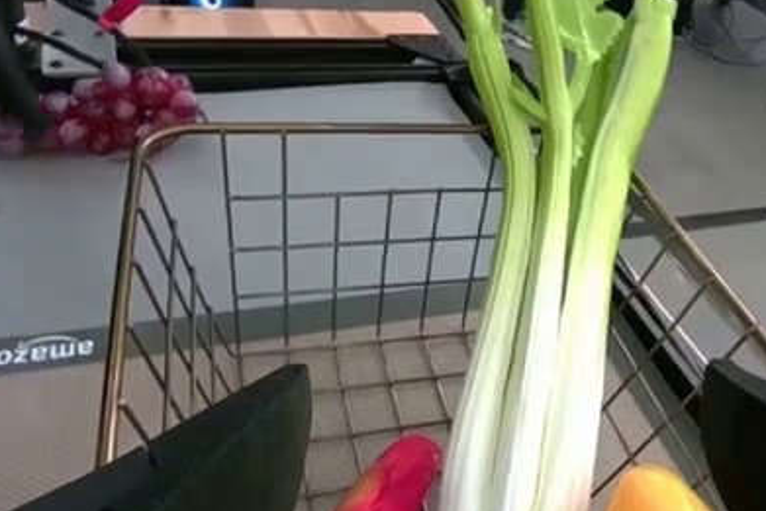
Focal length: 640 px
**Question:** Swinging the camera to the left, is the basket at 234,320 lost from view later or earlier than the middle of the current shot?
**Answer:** later

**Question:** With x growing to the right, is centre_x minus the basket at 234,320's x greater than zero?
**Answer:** yes

